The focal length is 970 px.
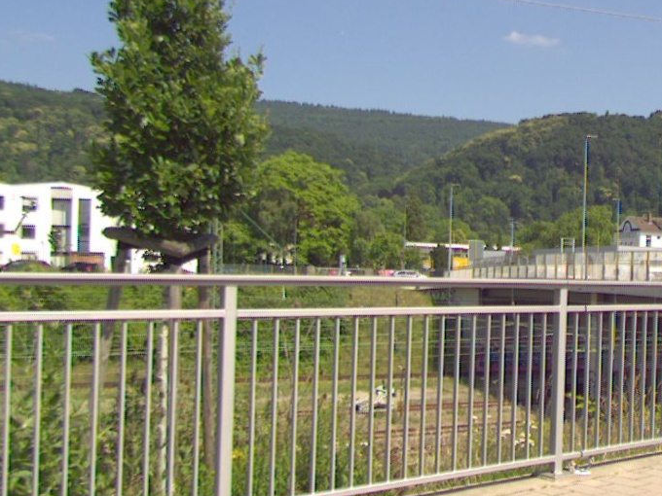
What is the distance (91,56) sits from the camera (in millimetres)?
6216

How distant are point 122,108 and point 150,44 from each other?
0.49 metres

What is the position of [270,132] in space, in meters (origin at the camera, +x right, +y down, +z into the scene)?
(-0.38, -0.74, 6.72)

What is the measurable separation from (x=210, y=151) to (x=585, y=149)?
5751cm

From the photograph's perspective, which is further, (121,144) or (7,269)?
(121,144)

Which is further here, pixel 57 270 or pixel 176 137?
pixel 176 137

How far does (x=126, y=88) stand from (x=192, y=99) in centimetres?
42

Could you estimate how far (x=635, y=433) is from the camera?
785 cm

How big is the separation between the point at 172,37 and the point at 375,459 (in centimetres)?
3844

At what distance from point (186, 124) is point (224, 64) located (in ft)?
1.96

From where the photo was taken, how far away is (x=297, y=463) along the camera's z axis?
41773mm

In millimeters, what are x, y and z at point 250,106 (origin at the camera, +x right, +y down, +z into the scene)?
(-488, -882, 6510)

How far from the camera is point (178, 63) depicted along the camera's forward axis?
20.8 ft

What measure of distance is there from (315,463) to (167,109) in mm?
37266

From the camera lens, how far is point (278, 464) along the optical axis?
140ft

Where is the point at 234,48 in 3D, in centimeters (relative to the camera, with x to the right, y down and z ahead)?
(-59, -123, 649)

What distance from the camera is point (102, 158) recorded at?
20.5 feet

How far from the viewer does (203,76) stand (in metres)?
6.35

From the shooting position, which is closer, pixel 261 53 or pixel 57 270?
pixel 57 270

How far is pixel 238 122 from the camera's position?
6.29 m

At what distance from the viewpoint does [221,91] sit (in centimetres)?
620
